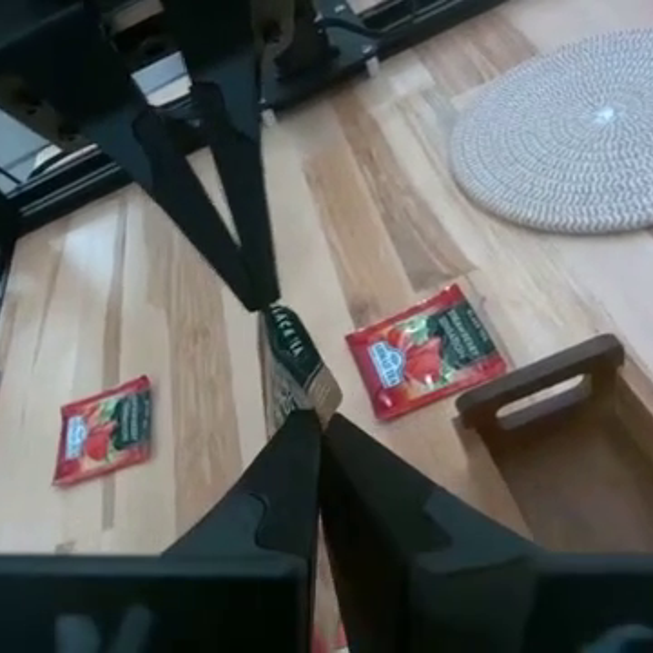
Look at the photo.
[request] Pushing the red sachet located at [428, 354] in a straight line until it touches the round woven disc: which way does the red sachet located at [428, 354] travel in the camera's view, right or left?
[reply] right
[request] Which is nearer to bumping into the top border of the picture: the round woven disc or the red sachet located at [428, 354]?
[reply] the round woven disc
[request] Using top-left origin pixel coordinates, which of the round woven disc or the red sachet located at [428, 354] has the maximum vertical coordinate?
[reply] the red sachet
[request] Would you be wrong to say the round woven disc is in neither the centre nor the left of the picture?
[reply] no
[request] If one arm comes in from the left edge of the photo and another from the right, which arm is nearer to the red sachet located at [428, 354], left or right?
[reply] right
